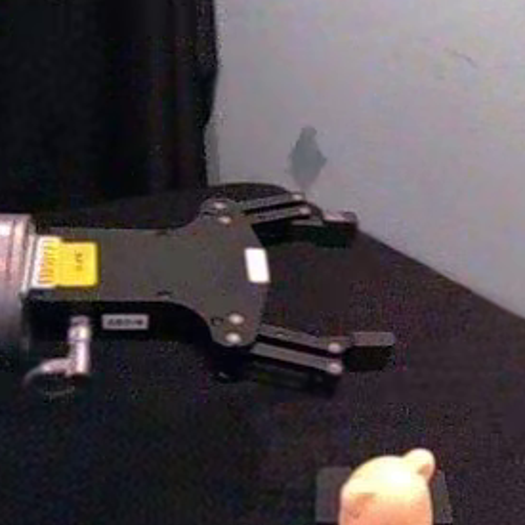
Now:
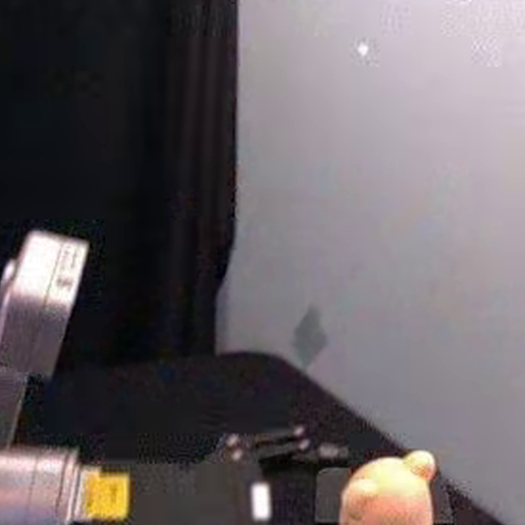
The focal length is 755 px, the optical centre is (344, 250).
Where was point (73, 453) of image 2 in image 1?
[23, 218]
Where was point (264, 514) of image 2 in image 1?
[262, 279]
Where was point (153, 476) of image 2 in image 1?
[127, 243]
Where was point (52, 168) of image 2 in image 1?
out of view
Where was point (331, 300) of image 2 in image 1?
[326, 114]
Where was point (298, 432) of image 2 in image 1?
[293, 197]
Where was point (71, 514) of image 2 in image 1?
[28, 282]
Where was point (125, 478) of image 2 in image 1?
[92, 245]
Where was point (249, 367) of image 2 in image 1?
[242, 195]
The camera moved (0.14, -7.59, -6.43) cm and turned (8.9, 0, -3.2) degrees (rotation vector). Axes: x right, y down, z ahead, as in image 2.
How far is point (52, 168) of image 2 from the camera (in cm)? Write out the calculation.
Match in image 1: out of view, so can't triangulate
Estimated depth ≈ 92.6 cm
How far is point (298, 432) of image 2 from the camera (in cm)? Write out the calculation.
Match in image 1: (293, 197)
Lens distortion: small
Corrected for the turn = (293, 197) rotated by (-8.9, 0, 3.2) degrees = (293, 312)
Parallax in y = 312 - 432 = -120 px
Pixels from centre = 312 - 250 = 62 px
Depth = (focal length · move down - pixels from centre · move ahead) / parallax = (755 · (-7.59) - 62 · (-6.43)) / (-120) = (-5730.45 - (-398.66)) / (-120) = -5331.79 / (-120) = 44.4 cm
